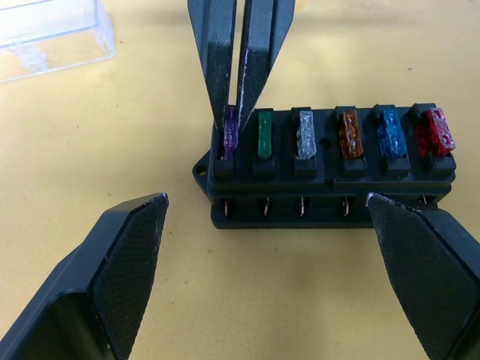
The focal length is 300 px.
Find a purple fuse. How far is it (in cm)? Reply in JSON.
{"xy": [230, 121], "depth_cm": 11.0}
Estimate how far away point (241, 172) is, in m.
0.113
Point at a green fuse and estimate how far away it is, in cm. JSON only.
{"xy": [265, 116], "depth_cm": 11.3}
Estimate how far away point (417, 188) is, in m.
0.109
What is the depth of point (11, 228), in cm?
13.7
